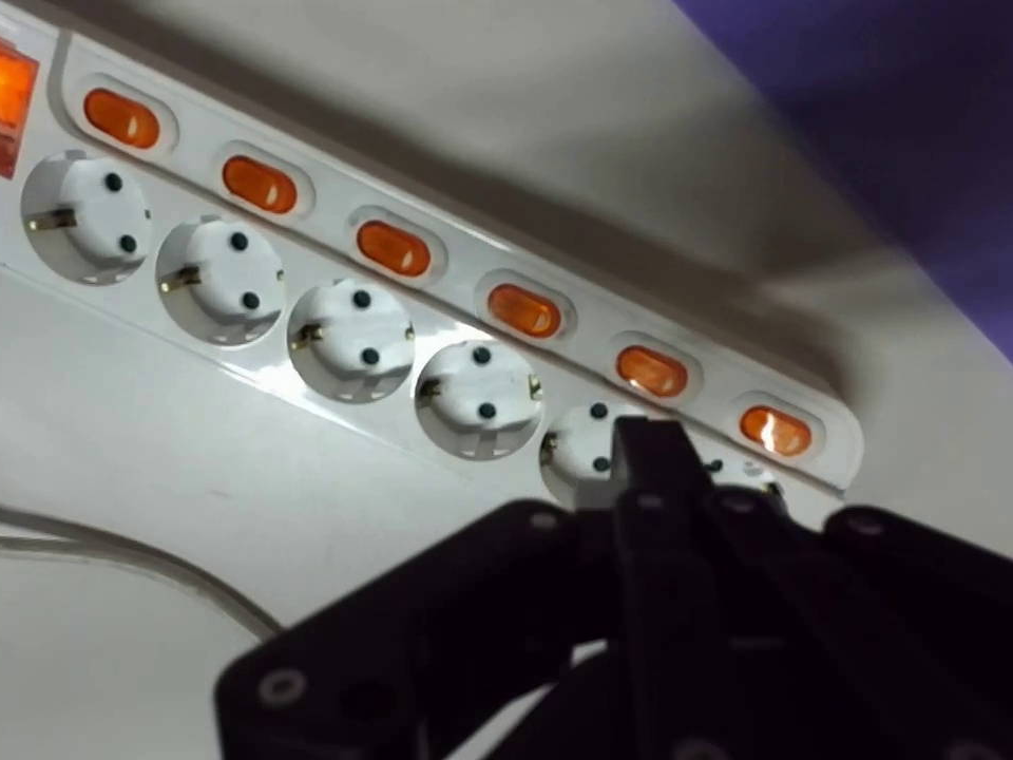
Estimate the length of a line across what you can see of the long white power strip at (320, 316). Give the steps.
Physical span ~ 7.4 cm
Opposite edges: (281, 402), (383, 182)
Span in the image = sqrt((383 - 281)**2 + (402 - 182)**2) = 242 px
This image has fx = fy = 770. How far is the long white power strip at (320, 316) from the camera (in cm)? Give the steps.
Distance from the camera = focal length * physical span / span in the image = 770 * 7.4 / 242 = 23.5 cm
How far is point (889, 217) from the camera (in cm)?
24.6
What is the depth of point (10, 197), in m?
0.23
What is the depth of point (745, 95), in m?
0.24
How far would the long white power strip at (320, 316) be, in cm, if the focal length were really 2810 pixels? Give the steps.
Distance from the camera = focal length * physical span / span in the image = 2810 * 7.4 / 242 = 85.9 cm
